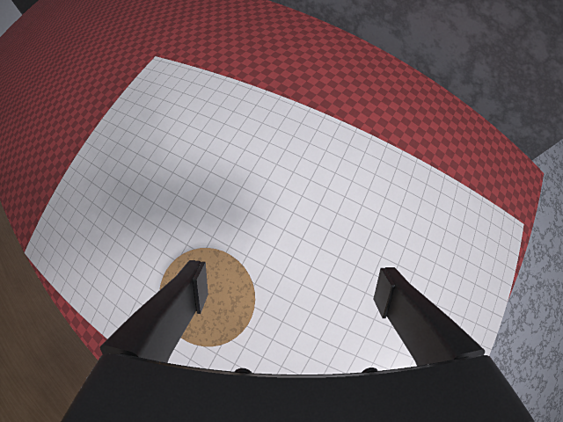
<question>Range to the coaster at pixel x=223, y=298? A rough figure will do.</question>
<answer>273 millimeters</answer>
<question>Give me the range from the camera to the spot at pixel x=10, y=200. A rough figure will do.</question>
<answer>315 millimeters</answer>
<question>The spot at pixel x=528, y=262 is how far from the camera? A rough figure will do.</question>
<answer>1039 millimeters</answer>
